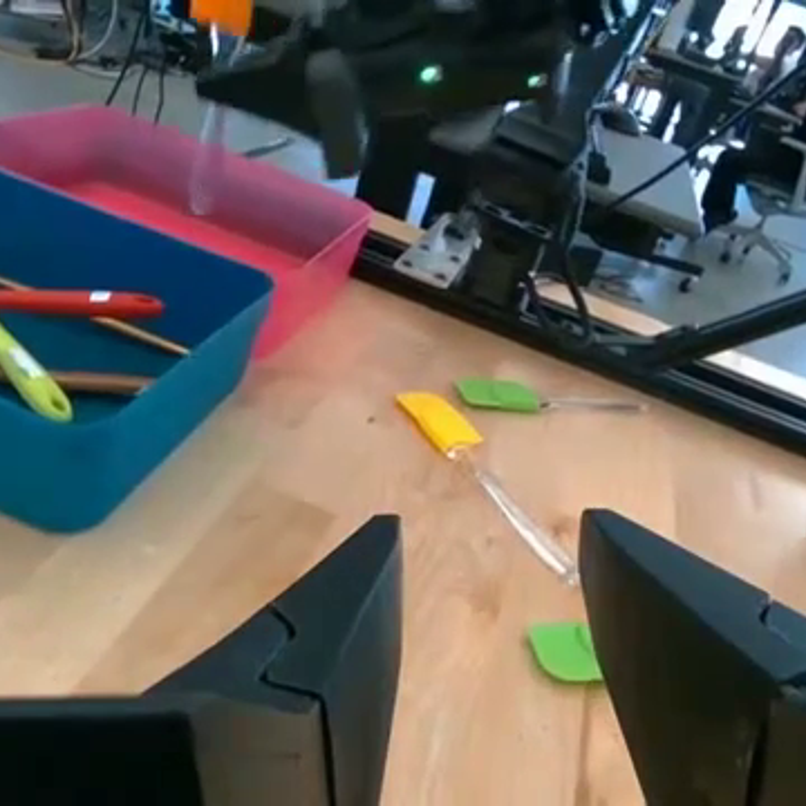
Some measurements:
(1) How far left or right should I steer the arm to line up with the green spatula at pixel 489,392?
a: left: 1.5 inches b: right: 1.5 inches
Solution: b
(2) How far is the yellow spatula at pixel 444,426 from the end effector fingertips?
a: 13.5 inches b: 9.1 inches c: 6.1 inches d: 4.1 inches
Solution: a
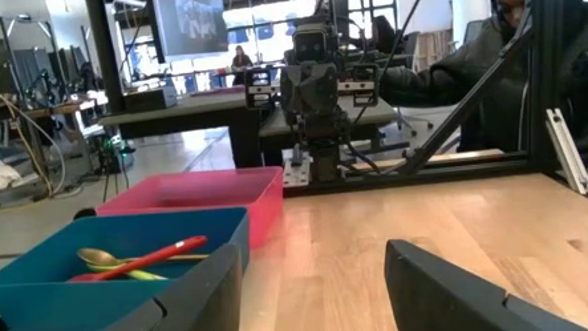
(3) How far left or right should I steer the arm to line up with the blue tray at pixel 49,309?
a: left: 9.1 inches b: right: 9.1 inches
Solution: a
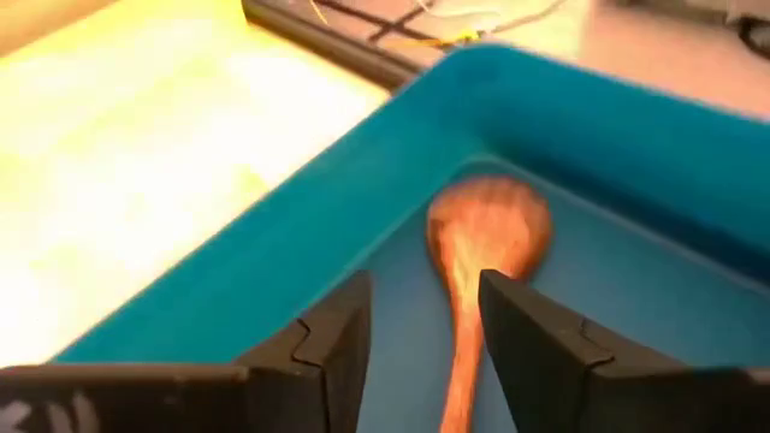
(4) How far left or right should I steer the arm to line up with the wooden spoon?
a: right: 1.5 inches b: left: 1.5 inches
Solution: a
